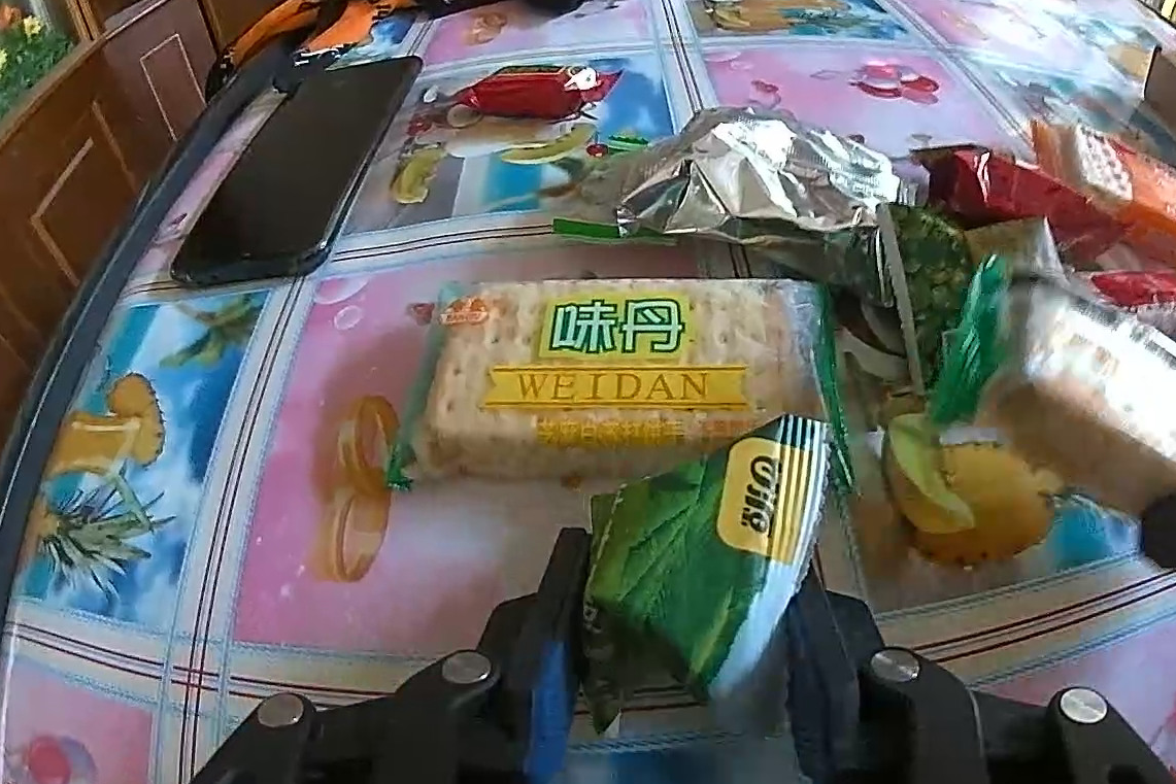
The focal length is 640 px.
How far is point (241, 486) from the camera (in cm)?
14.4
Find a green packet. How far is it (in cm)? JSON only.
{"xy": [703, 548], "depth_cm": 9.3}
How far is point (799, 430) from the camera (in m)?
0.106
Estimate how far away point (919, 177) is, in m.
0.224
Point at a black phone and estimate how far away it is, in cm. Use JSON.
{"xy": [273, 217], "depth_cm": 20.2}
